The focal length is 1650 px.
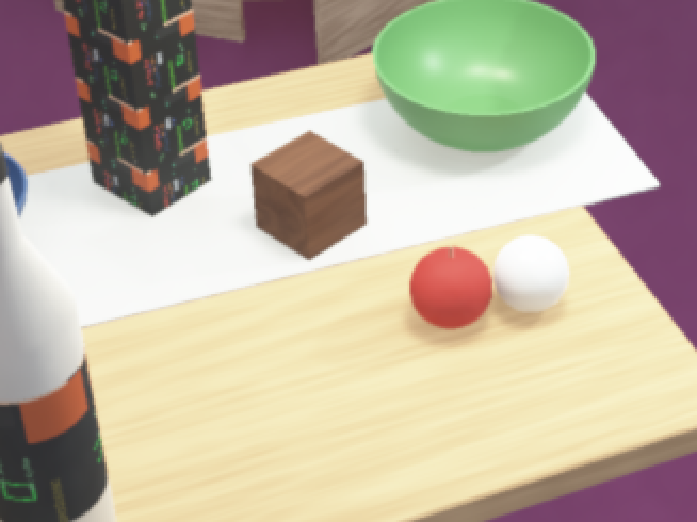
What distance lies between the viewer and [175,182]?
135.2cm

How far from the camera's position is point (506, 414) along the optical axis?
1.162 metres

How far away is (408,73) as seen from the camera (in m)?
1.448

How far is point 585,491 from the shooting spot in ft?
7.644

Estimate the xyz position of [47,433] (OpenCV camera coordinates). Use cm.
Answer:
(-17.7, 10.1, 100.4)

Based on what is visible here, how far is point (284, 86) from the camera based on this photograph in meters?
1.496

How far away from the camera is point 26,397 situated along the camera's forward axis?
3.218 ft

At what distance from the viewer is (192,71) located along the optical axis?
131.1 cm

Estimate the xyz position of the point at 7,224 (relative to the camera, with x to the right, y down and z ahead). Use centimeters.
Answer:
(-18.8, -2.1, 93.5)

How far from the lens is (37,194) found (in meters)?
1.381

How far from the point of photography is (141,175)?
4.359 feet
